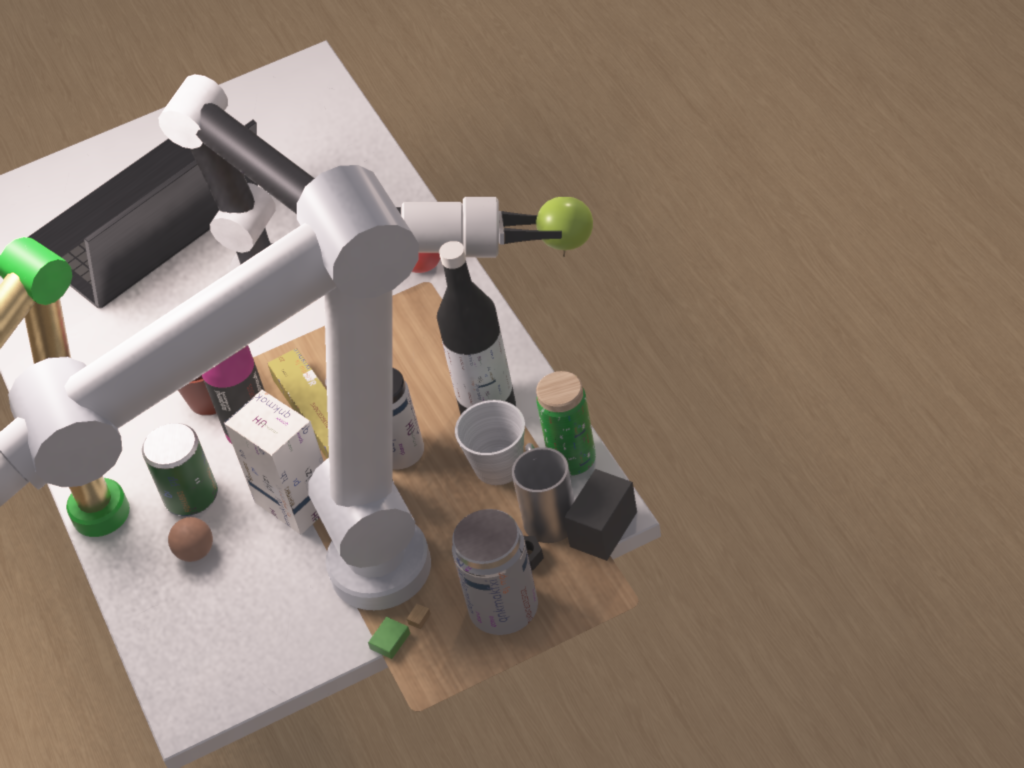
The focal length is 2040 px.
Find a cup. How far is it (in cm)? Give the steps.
Pixel: (491, 439)
Edges: (490, 400), (490, 484)
Apparent size = 484 - 400 = 84 px
Actual size ~ 10.8 cm
Depth = focal length * actual size / apparent size = 2040 * 10.8 / 84 = 262.3 cm
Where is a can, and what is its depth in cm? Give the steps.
Pixel: (180, 469)
Edges: (162, 426), (197, 513)
Apparent size = sqrt((197 - 162)**2 + (513 - 426)**2) = 94 px
Actual size ~ 12.5 cm
Depth = focal length * actual size / apparent size = 2040 * 12.5 / 94 = 271.3 cm
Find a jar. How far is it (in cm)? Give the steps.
Pixel: (566, 419)
Edges: (542, 428), (589, 418)
Apparent size = sqrt((589 - 542)**2 + (428 - 418)**2) = 48 px
Actual size ~ 6.0 cm
Depth = focal length * actual size / apparent size = 2040 * 6.0 / 48 = 255.0 cm
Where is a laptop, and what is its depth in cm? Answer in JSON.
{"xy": [136, 227], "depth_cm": 284.1}
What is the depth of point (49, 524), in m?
3.664
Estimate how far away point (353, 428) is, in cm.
232.3
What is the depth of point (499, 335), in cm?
259.6
